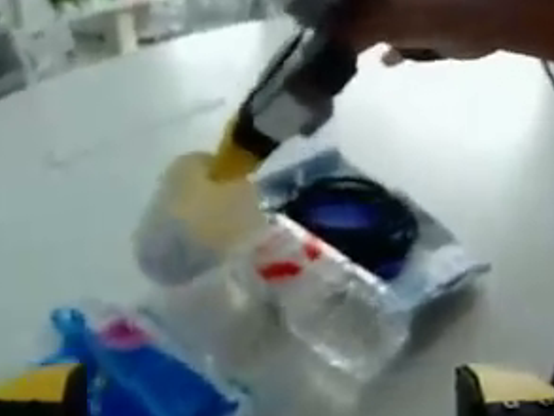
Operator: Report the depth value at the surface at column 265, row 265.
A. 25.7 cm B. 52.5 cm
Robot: A
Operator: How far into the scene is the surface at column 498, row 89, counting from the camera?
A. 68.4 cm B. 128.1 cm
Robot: A
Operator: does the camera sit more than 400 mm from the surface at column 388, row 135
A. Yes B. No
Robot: A
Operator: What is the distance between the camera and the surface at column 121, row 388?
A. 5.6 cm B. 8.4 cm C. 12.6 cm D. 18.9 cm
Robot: D
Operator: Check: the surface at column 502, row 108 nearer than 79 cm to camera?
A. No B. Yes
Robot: B
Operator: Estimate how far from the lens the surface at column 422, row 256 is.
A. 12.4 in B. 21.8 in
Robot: A
